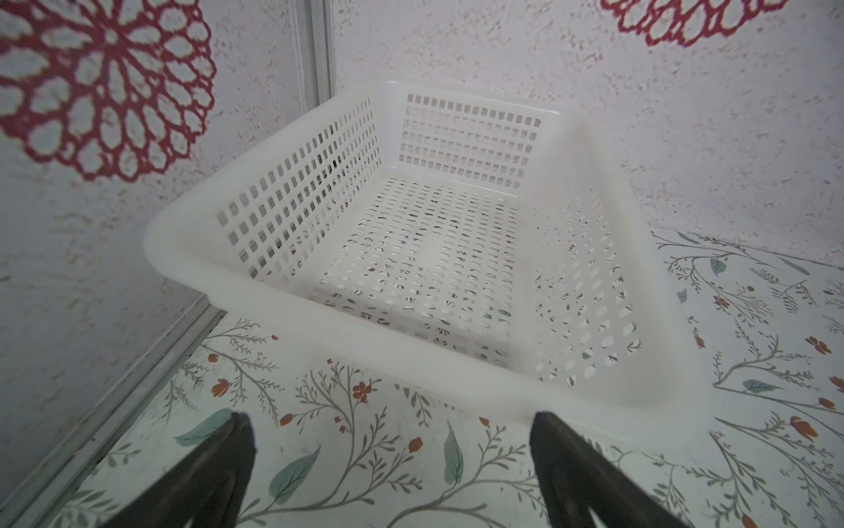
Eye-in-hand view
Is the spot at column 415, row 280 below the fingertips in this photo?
no

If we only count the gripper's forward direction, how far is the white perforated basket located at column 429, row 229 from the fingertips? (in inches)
9.8

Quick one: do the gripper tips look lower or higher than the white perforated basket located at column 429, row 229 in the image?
lower

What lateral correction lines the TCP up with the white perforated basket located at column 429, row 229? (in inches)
right 1.5

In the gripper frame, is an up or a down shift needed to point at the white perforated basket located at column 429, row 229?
down

